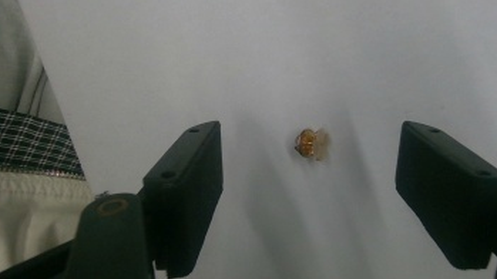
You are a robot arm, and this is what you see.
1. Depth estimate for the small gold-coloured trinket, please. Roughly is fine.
approx. 12 centimetres
